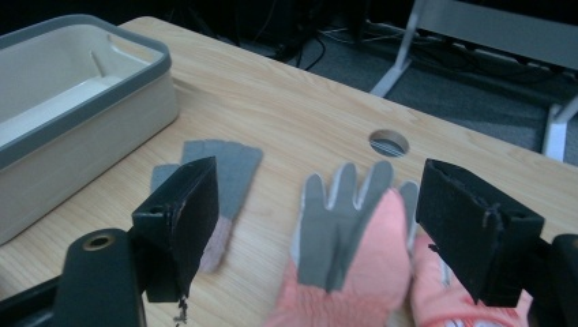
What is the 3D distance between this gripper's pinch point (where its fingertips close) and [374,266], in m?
0.138

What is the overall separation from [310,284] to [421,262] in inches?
3.74

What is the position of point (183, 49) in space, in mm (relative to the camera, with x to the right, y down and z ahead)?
(-181, -196, 510)

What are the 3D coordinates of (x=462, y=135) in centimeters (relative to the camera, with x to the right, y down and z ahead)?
(22.6, -3.6, 38.2)

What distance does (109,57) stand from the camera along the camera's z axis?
1.367 feet

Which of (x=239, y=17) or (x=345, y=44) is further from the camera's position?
(x=345, y=44)

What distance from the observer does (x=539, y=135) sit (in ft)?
4.203

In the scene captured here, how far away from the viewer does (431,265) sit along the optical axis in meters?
0.234

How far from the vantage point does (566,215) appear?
0.304 meters

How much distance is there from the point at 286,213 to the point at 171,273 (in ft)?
0.769

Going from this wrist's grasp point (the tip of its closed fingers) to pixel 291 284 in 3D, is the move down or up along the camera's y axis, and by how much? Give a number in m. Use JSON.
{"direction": "down", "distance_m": 0.084}

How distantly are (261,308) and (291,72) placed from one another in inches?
13.87

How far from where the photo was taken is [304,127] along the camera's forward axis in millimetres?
386

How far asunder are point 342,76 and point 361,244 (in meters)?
1.443

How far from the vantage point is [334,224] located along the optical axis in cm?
25.5

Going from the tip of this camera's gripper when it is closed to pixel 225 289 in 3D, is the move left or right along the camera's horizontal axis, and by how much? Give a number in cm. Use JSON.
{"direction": "left", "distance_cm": 6.2}

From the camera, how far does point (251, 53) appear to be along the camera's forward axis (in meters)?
0.508

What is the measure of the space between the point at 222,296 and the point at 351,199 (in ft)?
0.461

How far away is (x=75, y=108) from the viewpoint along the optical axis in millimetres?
262

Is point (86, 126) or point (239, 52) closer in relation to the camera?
point (86, 126)

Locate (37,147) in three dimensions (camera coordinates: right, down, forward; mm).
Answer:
(-212, -13, 248)

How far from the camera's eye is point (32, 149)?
24.4 centimetres

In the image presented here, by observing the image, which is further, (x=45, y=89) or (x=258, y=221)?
(x=45, y=89)

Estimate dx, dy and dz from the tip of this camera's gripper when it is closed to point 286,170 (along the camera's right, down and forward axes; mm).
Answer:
(-11, 2, 224)

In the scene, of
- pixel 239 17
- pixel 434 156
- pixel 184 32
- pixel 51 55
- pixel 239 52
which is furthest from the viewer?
pixel 239 17

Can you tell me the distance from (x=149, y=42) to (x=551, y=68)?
6.841ft

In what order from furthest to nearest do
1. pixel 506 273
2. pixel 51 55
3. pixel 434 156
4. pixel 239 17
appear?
1. pixel 239 17
2. pixel 51 55
3. pixel 434 156
4. pixel 506 273
